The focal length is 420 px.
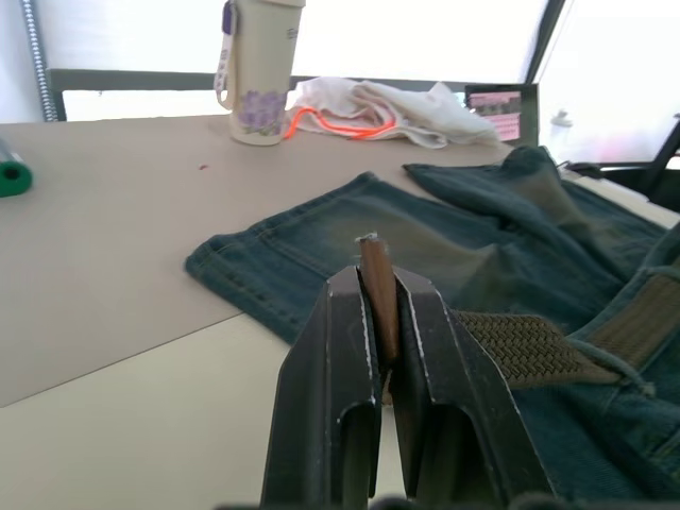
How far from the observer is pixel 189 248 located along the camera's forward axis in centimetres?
31.9

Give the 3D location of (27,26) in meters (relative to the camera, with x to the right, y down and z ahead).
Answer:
(-0.409, -0.301, 0.551)

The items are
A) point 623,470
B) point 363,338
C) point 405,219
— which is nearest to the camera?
point 363,338

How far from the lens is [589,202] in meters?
0.562

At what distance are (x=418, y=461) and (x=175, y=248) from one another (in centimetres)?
28.6

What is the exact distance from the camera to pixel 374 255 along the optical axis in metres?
0.084

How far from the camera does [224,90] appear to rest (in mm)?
499

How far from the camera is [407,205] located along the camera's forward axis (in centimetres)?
43.9

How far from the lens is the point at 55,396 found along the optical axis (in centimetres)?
19.6

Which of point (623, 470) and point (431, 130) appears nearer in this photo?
point (623, 470)

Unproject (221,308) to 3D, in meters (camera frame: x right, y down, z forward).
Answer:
(-0.073, 0.036, 0.268)

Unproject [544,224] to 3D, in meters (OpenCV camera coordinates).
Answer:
(0.213, -0.029, 0.423)

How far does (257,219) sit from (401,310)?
1.019 feet

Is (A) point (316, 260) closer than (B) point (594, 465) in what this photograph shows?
No

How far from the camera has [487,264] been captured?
13.81 inches

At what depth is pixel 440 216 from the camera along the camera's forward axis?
0.426 metres

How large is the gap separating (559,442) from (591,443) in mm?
18

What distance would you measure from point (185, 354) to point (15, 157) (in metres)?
0.248

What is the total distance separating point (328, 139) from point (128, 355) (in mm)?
441

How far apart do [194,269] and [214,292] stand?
23mm

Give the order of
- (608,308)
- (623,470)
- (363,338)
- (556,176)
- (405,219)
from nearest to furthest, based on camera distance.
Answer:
(363,338)
(623,470)
(608,308)
(405,219)
(556,176)

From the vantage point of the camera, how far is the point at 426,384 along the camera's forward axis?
6.2 centimetres
